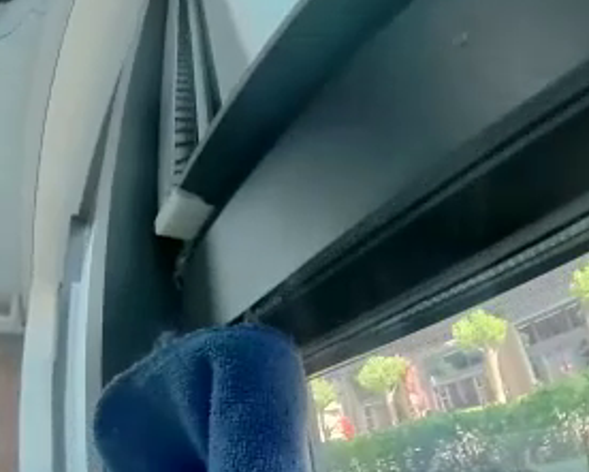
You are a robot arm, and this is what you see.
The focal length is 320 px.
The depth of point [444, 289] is 14 cm.
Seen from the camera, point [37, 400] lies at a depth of 185 cm.
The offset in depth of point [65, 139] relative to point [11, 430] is -54 cm.
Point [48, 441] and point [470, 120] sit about 295 cm from each other.
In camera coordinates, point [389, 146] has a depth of 10 cm.
